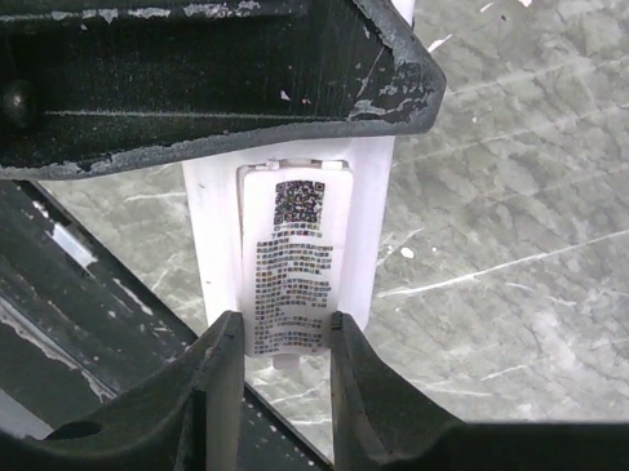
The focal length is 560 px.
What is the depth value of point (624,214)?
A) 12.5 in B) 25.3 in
A
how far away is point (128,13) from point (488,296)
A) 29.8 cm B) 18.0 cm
A
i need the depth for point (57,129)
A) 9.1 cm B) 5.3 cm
A
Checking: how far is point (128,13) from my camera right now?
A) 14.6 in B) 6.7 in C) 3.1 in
C
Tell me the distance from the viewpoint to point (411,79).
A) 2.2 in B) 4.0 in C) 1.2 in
B
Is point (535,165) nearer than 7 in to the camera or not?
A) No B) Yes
A
